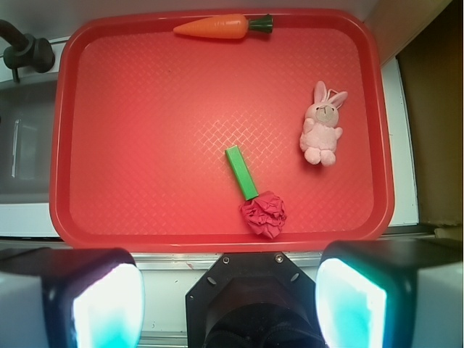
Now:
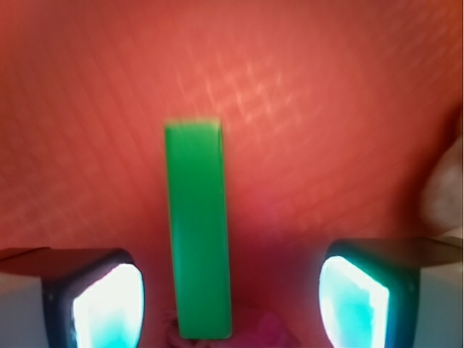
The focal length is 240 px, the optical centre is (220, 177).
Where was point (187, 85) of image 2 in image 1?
[216, 137]
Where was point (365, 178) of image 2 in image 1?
[281, 144]
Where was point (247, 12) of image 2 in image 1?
[226, 110]
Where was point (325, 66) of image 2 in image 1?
[255, 116]
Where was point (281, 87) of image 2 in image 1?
[244, 127]
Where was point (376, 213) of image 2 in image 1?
[290, 153]
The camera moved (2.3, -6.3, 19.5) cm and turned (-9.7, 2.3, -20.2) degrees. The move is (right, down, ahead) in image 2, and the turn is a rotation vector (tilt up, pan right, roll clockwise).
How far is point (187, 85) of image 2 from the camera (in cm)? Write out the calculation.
Match in image 1: (216, 137)
Lens distortion: small
With the camera's turn undone = (216, 137) rotated by (9.7, -2.3, 20.2) degrees = (228, 94)
Disparity in x = 228 - 187 = 41 px
Pixels from centre = 228 - 220 = 8 px
Depth = (focal length * move right - pixels from centre * move ahead) / disparity = (240 * 2.3 - 8 * 19.5) / 41 = (552 - 156) / 41 = 396 / 41 = 9.7 cm
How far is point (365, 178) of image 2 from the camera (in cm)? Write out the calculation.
Match in image 1: (281, 144)
Lens distortion: small
With the camera's turn undone = (281, 144) rotated by (9.7, -2.3, 20.2) degrees = (288, 125)
Disparity in x = 288 - 365 = -77 px
Pixels from centre = 288 - 220 = 68 px
Depth = (focal length * move right - pixels from centre * move ahead) / disparity = (240 * 2.3 - 68 * 19.5) / (-77) = (552 - 1326) / (-77) = -774 / (-77) = 10.1 cm
